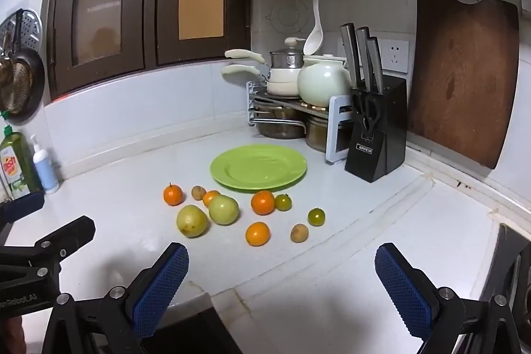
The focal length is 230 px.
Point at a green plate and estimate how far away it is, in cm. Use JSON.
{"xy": [257, 166], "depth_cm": 53.2}
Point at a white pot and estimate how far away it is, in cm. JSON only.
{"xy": [325, 78], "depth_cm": 48.2}
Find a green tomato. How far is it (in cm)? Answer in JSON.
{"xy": [316, 218], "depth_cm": 35.2}
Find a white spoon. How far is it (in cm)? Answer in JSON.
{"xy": [312, 44], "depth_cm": 57.7}
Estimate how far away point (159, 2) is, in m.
0.50
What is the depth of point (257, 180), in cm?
47.8
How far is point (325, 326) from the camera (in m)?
0.21
